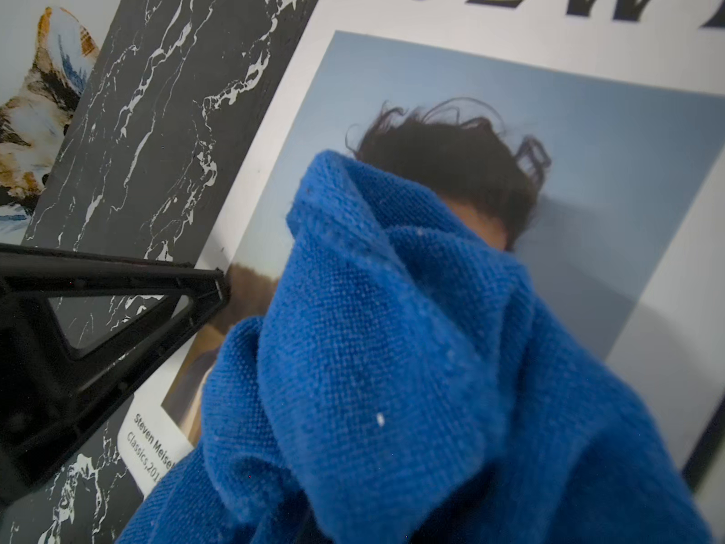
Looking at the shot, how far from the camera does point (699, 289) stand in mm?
79

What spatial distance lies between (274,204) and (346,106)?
52 millimetres

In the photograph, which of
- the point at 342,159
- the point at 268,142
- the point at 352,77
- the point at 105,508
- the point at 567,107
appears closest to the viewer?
the point at 342,159

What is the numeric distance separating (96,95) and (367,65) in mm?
270

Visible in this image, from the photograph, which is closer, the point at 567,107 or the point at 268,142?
the point at 567,107

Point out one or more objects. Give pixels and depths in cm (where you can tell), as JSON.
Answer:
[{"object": "cloth", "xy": [390, 353]}, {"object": "cover", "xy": [626, 188], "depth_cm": 8.8}]

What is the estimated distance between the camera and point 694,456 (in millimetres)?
76

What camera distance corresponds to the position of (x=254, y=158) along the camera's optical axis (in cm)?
15.8

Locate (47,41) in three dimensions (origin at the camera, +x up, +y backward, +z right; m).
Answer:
(0.217, -0.312, -0.317)

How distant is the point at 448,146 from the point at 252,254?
0.099m

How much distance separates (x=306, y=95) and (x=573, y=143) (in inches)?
4.48

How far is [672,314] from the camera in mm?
81

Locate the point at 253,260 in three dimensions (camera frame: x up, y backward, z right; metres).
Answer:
(0.005, -0.147, -0.052)

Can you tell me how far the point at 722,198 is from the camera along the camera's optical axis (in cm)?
7.9

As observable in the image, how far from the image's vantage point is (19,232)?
1.160 feet

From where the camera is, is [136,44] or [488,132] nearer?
[488,132]

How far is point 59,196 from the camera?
0.270 metres

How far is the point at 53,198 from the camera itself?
27.5cm
